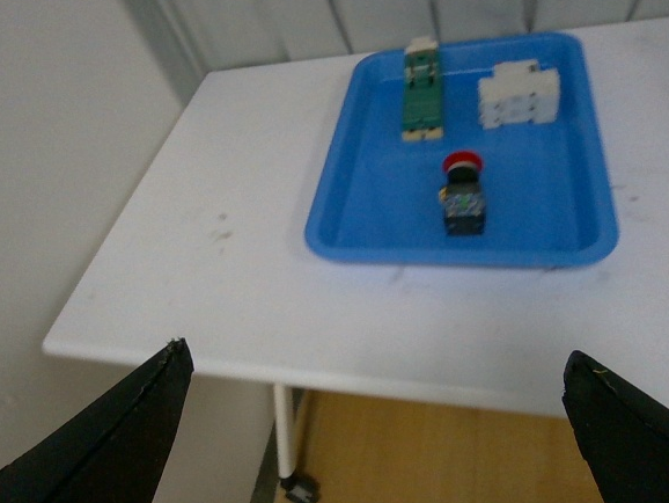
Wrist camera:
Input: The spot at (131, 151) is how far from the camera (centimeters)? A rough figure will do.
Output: 61 centimeters
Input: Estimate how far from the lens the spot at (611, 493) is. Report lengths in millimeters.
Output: 85 millimeters
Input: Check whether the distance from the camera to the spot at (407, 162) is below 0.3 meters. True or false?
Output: False
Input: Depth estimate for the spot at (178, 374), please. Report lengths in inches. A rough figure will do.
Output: 4 inches
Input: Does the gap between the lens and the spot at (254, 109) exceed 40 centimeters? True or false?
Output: True
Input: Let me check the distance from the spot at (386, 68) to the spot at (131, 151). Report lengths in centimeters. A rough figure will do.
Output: 35 centimeters
